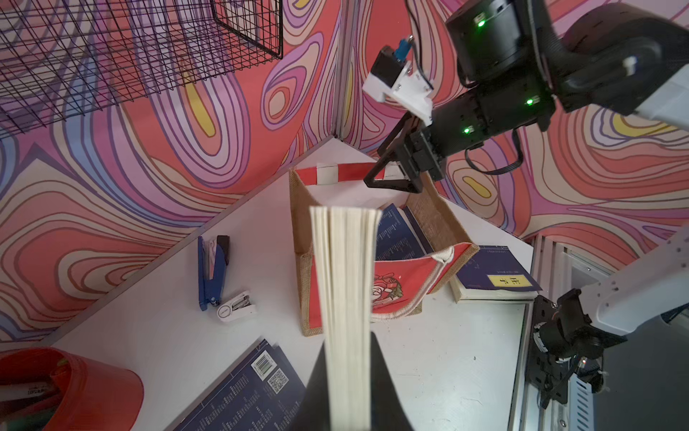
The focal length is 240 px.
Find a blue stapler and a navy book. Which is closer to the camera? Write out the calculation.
Blue stapler: at (216, 261), depth: about 50.7 cm
Navy book: at (254, 401), depth: about 37.3 cm
Compare the depths: 37.3 < 50.7
Closer to the camera: navy book
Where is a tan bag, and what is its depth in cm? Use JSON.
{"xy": [427, 273], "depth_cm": 36.1}
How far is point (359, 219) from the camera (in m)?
0.064
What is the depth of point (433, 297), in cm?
54.4
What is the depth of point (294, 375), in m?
0.402
